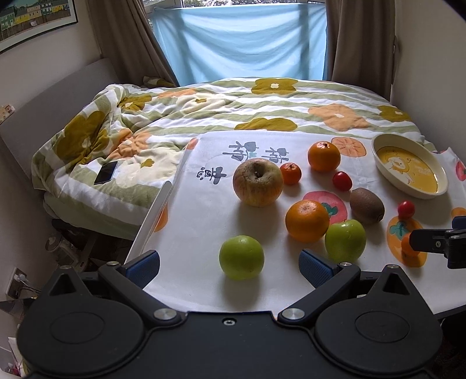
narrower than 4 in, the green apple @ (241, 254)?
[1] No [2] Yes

[2]

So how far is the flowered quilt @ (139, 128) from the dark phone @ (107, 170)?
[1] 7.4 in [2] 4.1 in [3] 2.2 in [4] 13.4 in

[4]

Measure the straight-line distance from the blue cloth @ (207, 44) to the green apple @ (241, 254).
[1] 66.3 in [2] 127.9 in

[1]

